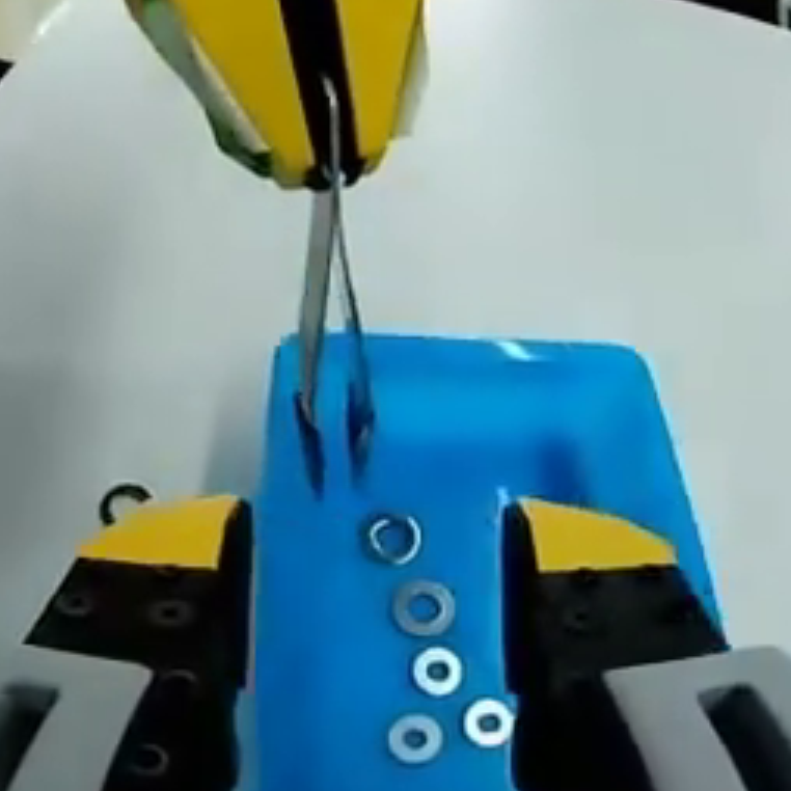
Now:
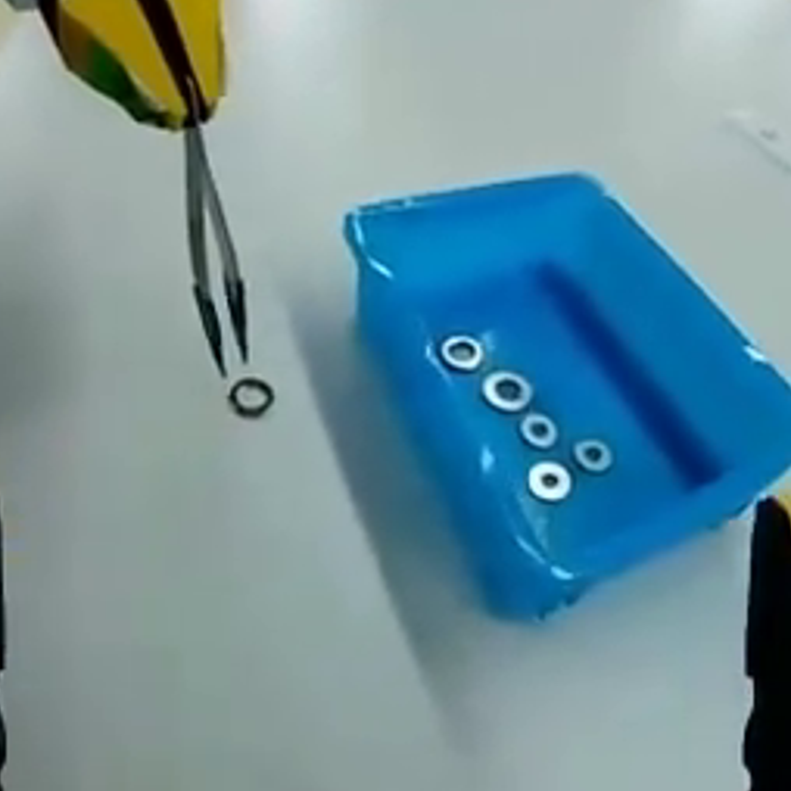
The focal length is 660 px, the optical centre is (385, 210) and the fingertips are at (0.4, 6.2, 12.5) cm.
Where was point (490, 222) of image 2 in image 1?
[505, 381]
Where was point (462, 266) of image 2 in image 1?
[453, 424]
